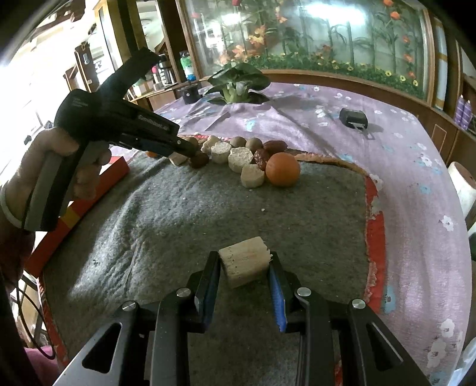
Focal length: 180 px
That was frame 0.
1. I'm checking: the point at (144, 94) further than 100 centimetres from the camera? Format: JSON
{"estimate": true}
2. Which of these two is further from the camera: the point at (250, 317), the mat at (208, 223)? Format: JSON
{"estimate": "mat at (208, 223)"}
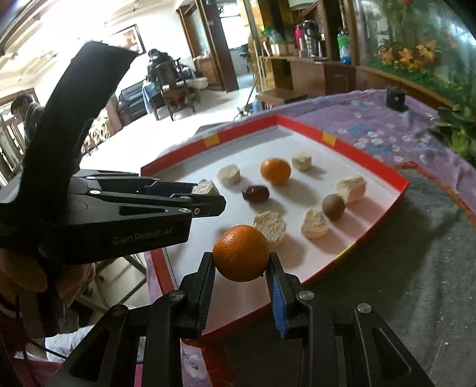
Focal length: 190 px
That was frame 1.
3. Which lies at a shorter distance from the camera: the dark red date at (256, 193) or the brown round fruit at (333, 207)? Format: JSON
{"estimate": "brown round fruit"}
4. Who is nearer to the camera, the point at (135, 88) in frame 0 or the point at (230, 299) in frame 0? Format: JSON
{"estimate": "point at (230, 299) in frame 0"}
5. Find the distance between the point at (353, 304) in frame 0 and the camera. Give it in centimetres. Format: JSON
{"estimate_cm": 6.2}
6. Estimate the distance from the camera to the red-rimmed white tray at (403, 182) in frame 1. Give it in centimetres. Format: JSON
{"estimate_cm": 16.4}
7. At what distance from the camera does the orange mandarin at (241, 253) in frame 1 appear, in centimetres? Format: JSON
{"estimate_cm": 9.8}
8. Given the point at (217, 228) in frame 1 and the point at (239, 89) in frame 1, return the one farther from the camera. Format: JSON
{"estimate": "point at (239, 89) in frame 1"}
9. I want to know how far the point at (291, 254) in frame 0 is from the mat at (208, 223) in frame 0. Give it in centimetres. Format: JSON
{"estimate_cm": 8.1}
